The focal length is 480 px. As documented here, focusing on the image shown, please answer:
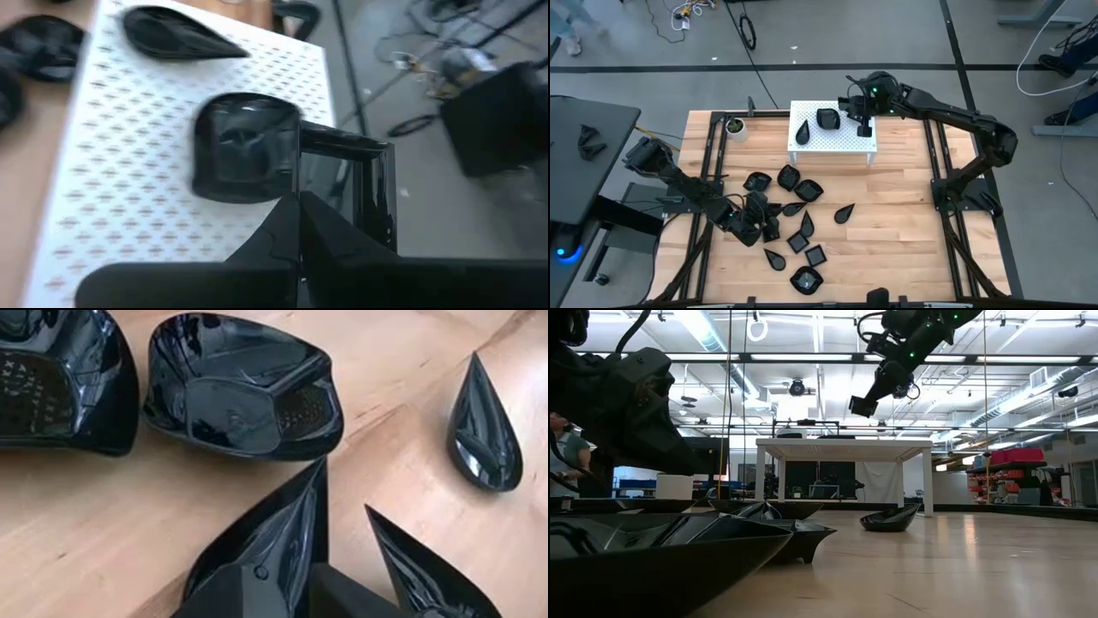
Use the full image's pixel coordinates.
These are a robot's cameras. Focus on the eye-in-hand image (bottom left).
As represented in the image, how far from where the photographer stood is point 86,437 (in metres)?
0.159

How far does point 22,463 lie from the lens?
0.165 meters

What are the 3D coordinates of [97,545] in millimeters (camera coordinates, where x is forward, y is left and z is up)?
(159, 62, -28)

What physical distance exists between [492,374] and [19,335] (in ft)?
1.082

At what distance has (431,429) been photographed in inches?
11.69

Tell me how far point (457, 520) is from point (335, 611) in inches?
7.63

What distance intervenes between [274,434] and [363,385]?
0.328 ft

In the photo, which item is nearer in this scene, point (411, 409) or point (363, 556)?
point (363, 556)

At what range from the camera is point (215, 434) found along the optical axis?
203mm

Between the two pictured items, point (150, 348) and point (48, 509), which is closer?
point (48, 509)

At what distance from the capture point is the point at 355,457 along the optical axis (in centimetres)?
25.0

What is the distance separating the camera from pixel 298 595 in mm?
172

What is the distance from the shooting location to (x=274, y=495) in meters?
0.182

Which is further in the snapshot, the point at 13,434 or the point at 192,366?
the point at 192,366

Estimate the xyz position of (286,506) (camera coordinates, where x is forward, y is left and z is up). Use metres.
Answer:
(0.180, -0.004, -0.017)

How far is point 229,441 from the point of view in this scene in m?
0.204

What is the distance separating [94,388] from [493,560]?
0.683 ft
